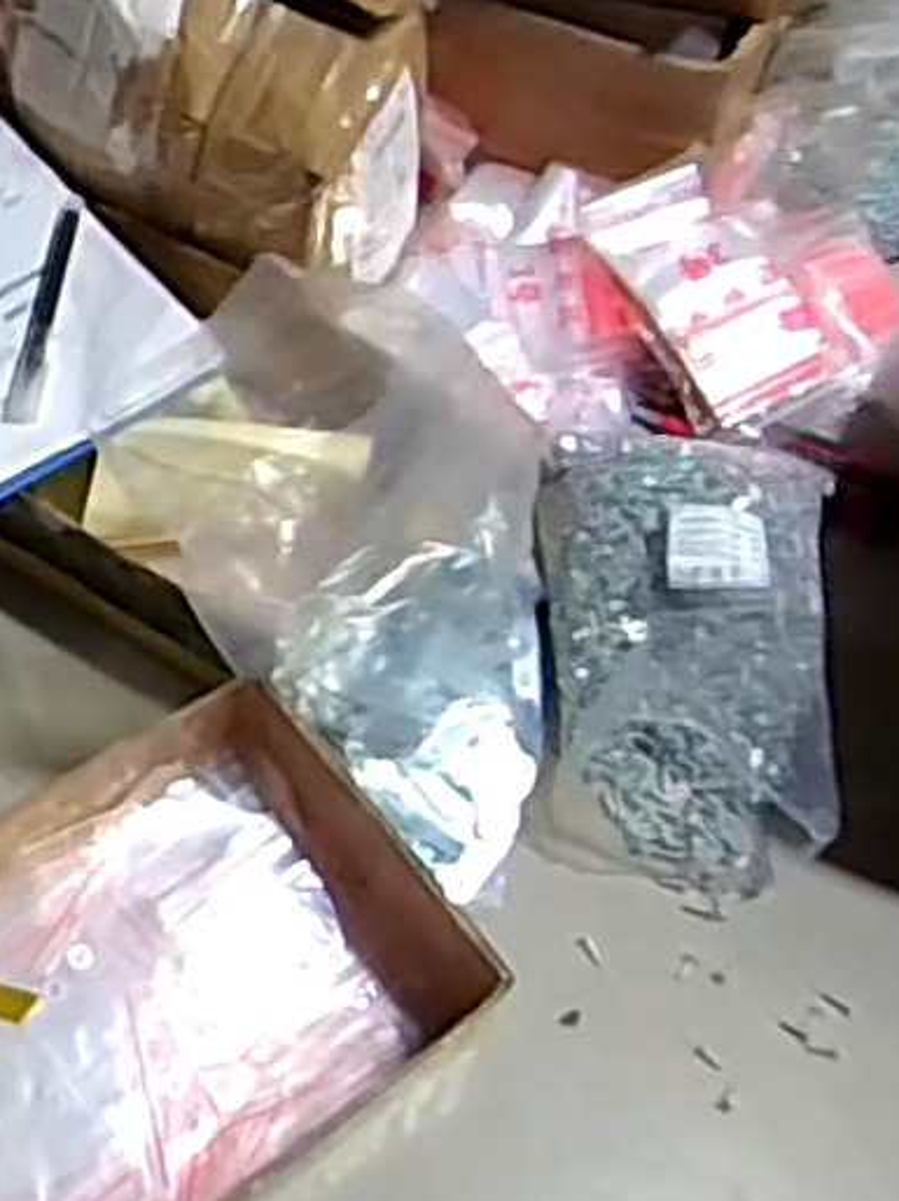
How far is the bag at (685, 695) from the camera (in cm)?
74.9
